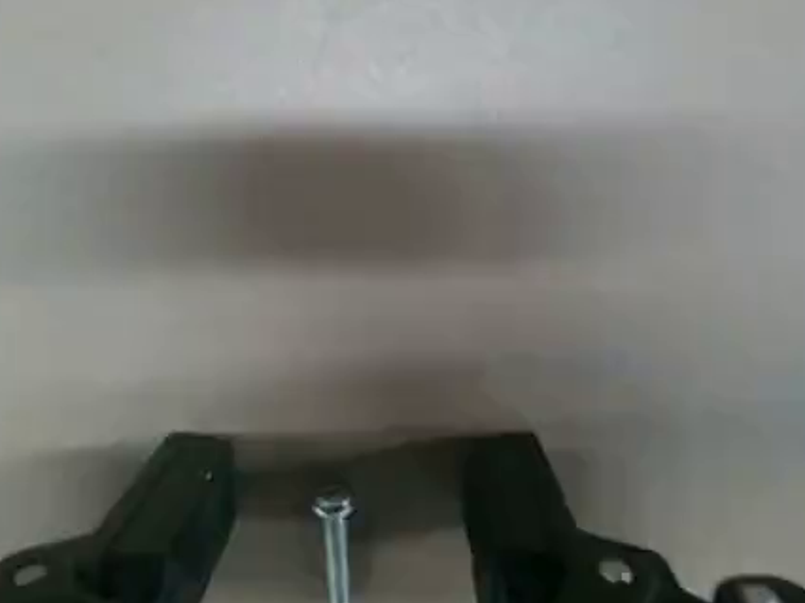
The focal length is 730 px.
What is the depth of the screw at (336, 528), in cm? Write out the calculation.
Physical span ~ 2.5 cm
Endpoints: (329, 490), (349, 596)
Span in pixels = sqrt((349 - 329)**2 + (596 - 490)**2) = 108 px
Depth = focal length * physical span / span in pixels = 730 * 2.5 / 108 = 16.9 cm
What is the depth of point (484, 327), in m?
0.156
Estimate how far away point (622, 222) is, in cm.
15.4
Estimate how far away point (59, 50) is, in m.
0.146
